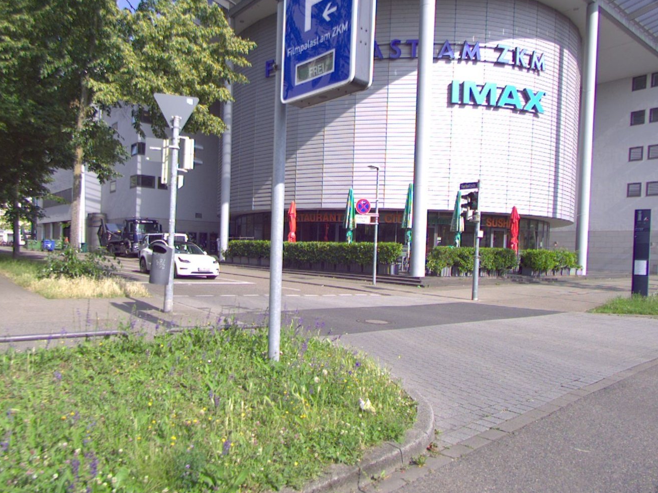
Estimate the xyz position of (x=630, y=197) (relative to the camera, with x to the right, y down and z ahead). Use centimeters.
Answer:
(2501, -397, 4560)

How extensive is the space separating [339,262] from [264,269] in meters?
5.18

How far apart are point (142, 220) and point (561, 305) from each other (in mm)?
32288

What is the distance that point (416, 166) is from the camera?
21.6m

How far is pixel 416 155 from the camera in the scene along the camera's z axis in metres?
21.6

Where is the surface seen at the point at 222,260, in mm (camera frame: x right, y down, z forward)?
(-7218, 935, 33128)

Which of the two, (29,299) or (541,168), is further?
(541,168)

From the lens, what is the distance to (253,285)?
56.2 feet

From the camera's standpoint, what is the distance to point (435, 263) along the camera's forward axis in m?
21.7

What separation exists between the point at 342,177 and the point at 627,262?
28.9 m

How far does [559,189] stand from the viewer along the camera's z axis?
34.0 meters

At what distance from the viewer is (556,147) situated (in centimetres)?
3358

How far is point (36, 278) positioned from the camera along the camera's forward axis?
11143mm

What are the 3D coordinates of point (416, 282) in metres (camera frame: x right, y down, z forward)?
(3.35, 1.38, 20.06)

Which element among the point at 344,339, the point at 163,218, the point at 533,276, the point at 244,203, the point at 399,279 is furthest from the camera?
the point at 163,218

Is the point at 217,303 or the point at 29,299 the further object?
the point at 217,303

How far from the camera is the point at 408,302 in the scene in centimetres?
1401

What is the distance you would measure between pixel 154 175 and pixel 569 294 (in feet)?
124

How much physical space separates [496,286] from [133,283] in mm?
14331

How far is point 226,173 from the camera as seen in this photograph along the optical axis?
3318cm

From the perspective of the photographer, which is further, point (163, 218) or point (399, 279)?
point (163, 218)

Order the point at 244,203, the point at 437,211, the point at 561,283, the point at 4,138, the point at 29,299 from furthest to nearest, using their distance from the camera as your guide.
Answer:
the point at 244,203 > the point at 437,211 > the point at 561,283 > the point at 4,138 > the point at 29,299

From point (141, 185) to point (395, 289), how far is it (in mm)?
34133
